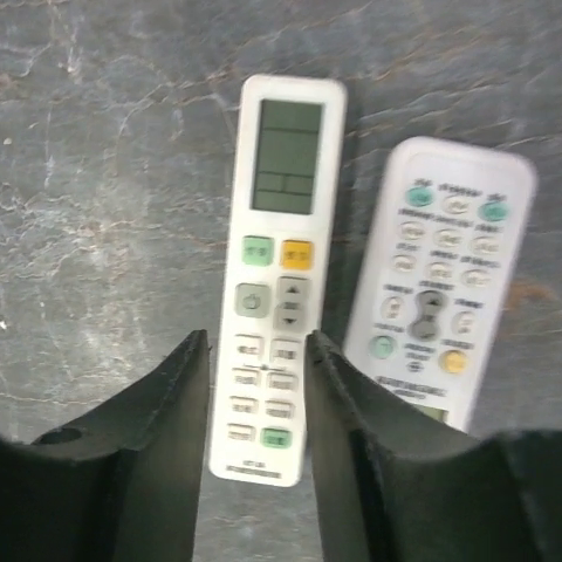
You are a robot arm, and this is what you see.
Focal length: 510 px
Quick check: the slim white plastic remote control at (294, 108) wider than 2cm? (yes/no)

Yes

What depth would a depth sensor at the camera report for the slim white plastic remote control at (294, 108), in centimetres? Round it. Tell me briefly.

About 17cm from the camera.

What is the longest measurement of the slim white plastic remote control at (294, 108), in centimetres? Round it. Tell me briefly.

15cm, roughly.

